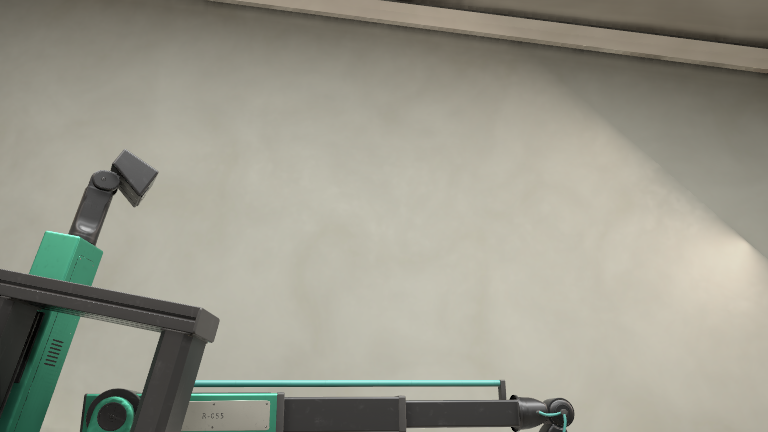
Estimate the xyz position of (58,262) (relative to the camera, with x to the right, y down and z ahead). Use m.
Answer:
(-0.666, 0.095, 1.325)

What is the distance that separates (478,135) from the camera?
271.2 centimetres

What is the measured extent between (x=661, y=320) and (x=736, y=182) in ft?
2.16

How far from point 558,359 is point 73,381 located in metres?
1.83

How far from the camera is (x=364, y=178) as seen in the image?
105.41 inches

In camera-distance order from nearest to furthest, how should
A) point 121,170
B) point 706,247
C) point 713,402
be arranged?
1. point 121,170
2. point 713,402
3. point 706,247

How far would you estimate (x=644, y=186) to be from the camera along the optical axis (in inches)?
101.96

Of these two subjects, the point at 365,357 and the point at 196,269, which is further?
the point at 196,269

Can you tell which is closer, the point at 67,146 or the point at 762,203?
the point at 762,203

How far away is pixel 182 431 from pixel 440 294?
1.32 metres

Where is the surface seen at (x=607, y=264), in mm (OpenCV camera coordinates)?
(860, 187, 2491)

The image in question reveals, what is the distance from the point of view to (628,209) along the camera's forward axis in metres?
2.56

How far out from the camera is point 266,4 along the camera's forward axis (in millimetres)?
2961

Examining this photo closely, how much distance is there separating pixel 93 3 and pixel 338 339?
2003mm

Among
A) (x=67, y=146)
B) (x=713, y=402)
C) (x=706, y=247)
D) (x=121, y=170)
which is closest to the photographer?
(x=121, y=170)

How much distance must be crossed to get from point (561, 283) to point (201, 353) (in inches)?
64.07

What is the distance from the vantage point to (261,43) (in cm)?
293.6

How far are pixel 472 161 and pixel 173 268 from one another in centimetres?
128.7

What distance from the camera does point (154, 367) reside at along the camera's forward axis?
112.8cm

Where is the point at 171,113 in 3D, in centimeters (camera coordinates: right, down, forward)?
(-93.2, -45.0, 284.1)

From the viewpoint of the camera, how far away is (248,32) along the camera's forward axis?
116.57 inches

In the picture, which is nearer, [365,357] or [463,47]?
[365,357]

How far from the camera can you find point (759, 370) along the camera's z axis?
232.6 cm
